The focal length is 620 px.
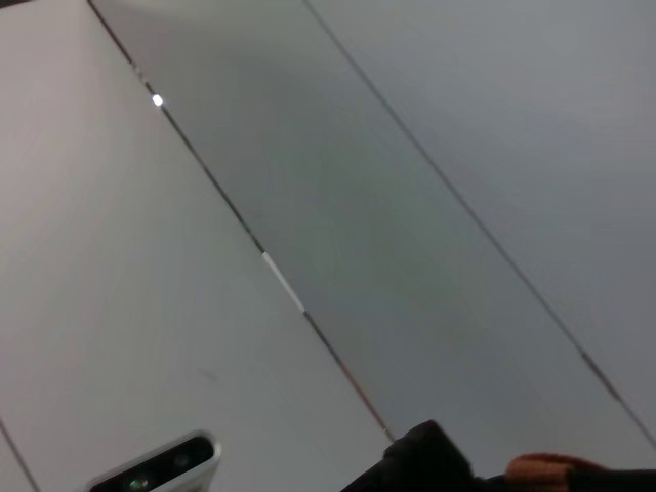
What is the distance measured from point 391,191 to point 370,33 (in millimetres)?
156

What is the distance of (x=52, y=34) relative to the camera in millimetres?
949

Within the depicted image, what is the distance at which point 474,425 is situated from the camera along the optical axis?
0.702 m

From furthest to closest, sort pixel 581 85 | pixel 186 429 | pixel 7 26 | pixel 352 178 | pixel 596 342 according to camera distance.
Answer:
pixel 7 26, pixel 186 429, pixel 352 178, pixel 596 342, pixel 581 85

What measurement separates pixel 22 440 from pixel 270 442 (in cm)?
29.4

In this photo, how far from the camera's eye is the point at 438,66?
53.4cm

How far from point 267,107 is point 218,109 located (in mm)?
111

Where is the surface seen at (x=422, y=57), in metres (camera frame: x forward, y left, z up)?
(0.542, -0.076, 0.165)

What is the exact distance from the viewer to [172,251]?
0.869 meters

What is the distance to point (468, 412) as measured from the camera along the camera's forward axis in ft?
2.293

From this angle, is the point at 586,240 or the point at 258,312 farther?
the point at 258,312

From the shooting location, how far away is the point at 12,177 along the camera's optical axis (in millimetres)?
853

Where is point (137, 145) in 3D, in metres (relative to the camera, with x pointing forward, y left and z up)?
(0.916, 0.289, 0.150)

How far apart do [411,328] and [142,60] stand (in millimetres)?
572

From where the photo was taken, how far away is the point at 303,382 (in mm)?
849

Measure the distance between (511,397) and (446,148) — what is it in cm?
26.5

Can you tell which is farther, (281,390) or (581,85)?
(281,390)

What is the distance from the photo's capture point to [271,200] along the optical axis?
82.6 centimetres

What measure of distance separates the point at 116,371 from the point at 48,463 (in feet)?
0.416

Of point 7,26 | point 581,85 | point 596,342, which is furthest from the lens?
point 7,26

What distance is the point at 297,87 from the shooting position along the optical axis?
2.255 feet

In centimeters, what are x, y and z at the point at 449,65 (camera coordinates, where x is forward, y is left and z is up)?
(52.4, -9.6, 15.3)
